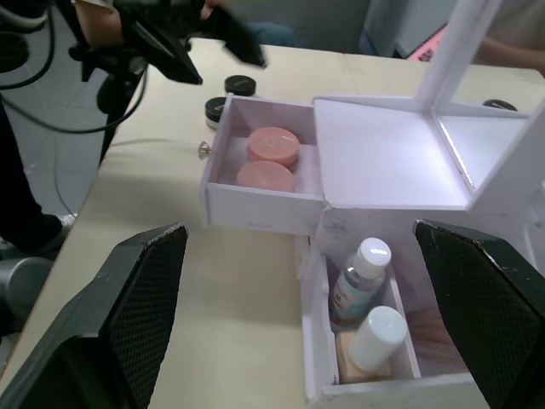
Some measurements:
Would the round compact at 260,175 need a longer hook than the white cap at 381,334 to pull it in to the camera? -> yes
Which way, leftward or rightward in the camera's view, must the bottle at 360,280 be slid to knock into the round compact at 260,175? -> leftward
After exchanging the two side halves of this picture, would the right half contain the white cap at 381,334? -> no
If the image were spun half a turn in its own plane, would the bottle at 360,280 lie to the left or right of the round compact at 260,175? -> left
